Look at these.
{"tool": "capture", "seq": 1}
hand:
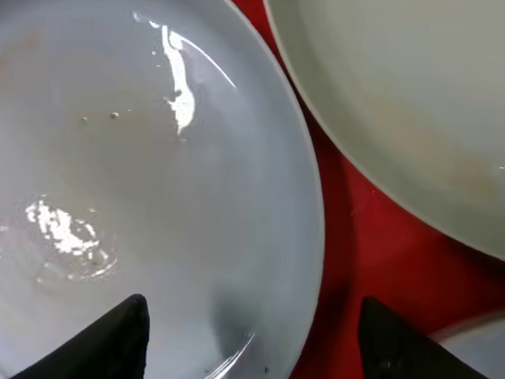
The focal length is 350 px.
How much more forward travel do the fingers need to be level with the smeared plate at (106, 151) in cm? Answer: 4.6
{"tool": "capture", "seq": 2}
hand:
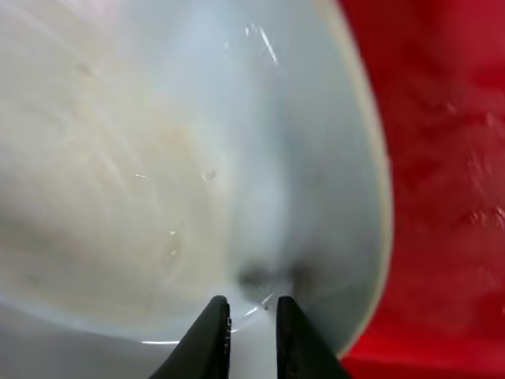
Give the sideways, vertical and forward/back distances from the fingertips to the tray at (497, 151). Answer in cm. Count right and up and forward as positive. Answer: 4.8, 4.8, -0.7
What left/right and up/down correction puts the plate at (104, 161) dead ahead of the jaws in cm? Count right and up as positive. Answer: -3.9, 3.8
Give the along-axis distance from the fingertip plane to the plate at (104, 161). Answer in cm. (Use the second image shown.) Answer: 1.5
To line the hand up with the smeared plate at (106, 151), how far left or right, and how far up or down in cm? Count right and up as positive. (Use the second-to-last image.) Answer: -5.2, 2.9
